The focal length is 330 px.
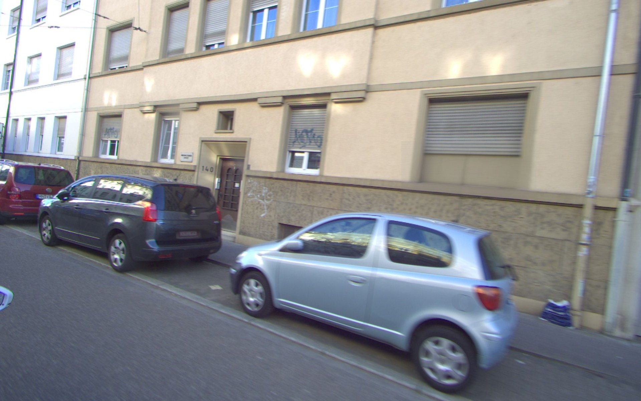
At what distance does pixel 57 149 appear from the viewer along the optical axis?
15.9 metres

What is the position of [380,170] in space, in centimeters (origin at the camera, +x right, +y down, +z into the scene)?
(129, -83, 727)

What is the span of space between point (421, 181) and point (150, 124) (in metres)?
9.84

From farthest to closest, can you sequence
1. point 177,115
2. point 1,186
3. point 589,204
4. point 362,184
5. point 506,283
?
point 177,115 > point 1,186 > point 362,184 > point 589,204 > point 506,283

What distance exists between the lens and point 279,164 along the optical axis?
872 centimetres

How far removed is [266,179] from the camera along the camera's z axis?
8879mm

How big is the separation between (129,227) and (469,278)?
16.9 ft

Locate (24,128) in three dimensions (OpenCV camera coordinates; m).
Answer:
(-16.32, -4.29, 18.10)

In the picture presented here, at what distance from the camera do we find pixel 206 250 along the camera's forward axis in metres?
6.15

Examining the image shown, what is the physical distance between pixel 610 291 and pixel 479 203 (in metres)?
2.29

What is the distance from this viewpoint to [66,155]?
15.2 m

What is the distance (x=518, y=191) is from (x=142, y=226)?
21.2 feet

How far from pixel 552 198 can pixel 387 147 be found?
3.16 meters

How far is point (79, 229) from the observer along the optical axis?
617 cm

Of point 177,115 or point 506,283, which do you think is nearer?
point 506,283

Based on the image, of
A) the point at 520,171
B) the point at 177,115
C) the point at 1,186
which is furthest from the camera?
the point at 177,115

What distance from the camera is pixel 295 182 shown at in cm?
838

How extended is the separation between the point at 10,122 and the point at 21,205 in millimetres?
15540

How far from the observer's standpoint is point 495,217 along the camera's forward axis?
6025 mm

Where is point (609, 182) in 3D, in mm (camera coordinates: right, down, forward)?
(4621, -416, 5288)

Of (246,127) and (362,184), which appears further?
(246,127)

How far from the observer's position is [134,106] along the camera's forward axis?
12.4 meters

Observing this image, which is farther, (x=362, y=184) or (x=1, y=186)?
(x=1, y=186)
